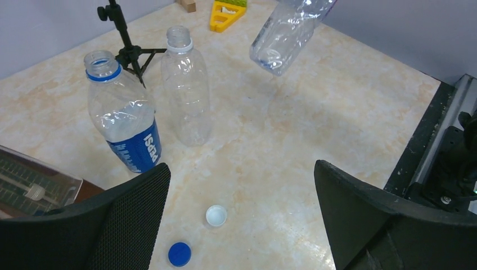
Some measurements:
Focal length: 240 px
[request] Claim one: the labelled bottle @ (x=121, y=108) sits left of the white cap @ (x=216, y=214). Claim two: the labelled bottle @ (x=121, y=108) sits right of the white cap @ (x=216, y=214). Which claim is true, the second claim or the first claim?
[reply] the first claim
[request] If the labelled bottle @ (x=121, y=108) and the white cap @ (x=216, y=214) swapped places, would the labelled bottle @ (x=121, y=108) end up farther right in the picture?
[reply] yes
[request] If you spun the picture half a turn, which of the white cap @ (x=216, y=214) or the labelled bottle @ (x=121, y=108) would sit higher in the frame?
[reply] the white cap
